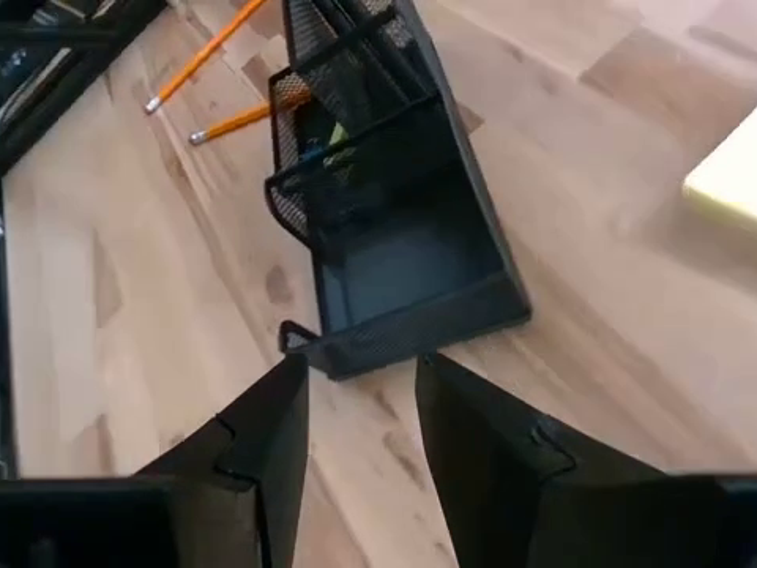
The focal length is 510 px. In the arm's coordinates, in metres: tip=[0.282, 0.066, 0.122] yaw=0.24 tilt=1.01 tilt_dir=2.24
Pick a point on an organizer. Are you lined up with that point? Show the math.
Organizer: pixel (393, 237)
Going straight down, the gripper lands at: (528, 468)
Error right in the image ≈ -0.048 m
Error up in the image ≈ 0.128 m
Image right, in the arm's axes = (cos(yaw), sin(yaw)) = (cos(0.24), sin(0.24)) = (0.971, 0.238)
Image up, in the arm's axes = (-sin(yaw), cos(yaw)) = (-0.238, 0.971)
Move = error right × image right + error up × image up = -0.048 × (0.971, 0.238) + 0.128 × (-0.238, 0.971) = (-0.077, 0.113) m
Goal = tip + move = (0.282, 0.066) + (-0.077, 0.113) = (0.205, 0.179) m
Length of the move = √((-0.077)² + 0.113²) = 0.137 m
Lined up (within 0.02 m)? 0.137 ≥ 0.02, so no
